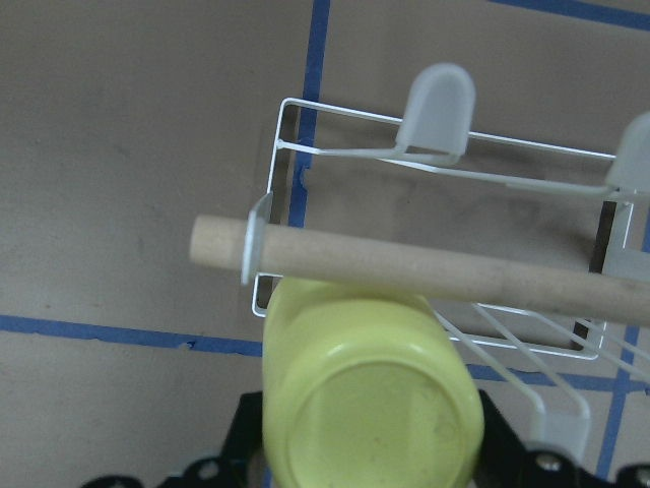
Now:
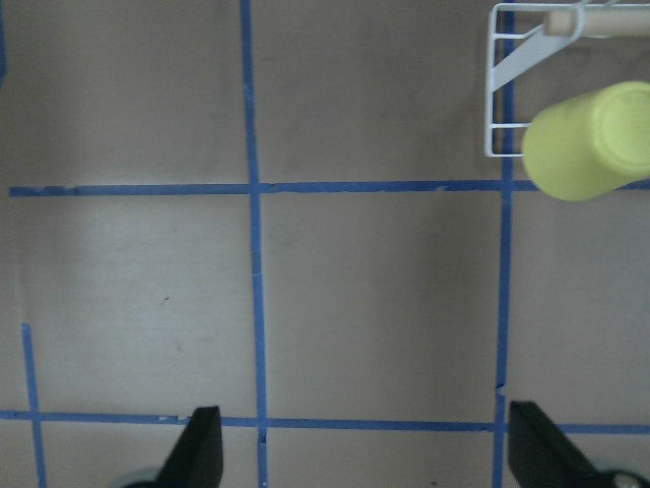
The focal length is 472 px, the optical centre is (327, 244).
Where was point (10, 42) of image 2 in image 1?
out of view
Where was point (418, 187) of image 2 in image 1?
[153, 340]
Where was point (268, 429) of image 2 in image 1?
out of view
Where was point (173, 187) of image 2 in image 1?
out of view
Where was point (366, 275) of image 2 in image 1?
[65, 454]
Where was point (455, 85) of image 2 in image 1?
[221, 202]
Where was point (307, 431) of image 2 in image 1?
out of view
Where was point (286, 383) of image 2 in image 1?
out of view
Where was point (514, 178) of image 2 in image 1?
hidden
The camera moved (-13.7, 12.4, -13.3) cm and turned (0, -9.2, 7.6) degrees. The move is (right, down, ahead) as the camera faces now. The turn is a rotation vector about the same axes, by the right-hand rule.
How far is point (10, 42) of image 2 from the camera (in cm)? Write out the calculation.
Match in image 1: out of view, so can't triangulate
Depth by eye ≈ 45.4 cm
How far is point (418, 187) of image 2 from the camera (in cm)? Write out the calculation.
Match in image 1: (153, 340)
Lens distortion: small
With the camera's turn undone = (153, 340) rotated by (0, 9.2, -7.6) degrees = (248, 352)
Shift in x = 248 - 418 = -170 px
Pixels from centre = 248 - 327 = -79 px
Depth = (focal length * move right - pixels from centre * move ahead) / shift = (472 * (-13.7) - (-79) * (-13.3)) / (-170) = (-6466.4 - 1050.7) / (-170) = -7517.1 / (-170) = 44.2 cm
